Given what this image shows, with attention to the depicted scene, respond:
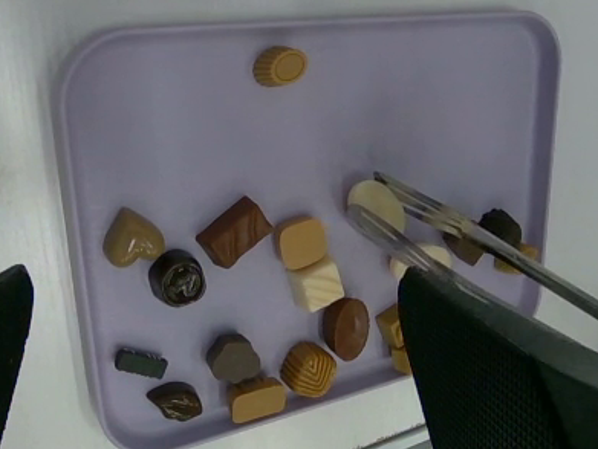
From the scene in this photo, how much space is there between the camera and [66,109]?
256 millimetres

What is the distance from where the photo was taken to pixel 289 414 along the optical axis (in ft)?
1.153

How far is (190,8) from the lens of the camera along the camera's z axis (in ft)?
0.912

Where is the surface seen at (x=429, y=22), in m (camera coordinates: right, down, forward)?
(0.073, -0.115, 0.347)

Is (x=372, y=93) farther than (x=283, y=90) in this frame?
Yes

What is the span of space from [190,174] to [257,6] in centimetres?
9.0

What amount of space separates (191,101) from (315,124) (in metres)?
0.072

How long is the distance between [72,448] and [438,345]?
24.5 cm

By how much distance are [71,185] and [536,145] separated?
0.298 meters

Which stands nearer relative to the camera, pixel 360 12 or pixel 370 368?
pixel 360 12

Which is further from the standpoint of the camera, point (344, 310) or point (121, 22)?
point (344, 310)

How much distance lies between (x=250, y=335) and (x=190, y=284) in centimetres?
5.8

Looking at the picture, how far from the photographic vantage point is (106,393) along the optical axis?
30.2cm

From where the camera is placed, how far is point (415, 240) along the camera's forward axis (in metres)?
0.375

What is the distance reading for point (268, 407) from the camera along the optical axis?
13.20 inches

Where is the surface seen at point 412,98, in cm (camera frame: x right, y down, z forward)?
(6.4, -7.3, 35.3)

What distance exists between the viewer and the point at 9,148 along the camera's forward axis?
0.252m

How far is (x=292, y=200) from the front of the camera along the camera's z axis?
330mm

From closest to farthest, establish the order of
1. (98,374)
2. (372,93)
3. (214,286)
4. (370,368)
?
(98,374) → (214,286) → (372,93) → (370,368)

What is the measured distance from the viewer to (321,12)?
0.314 m

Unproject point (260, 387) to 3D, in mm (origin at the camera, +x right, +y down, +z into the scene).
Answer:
(-22, 89, 332)

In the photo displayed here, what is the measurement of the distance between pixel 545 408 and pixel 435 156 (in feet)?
0.968

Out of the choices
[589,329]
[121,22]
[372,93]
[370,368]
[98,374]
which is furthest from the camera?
[589,329]
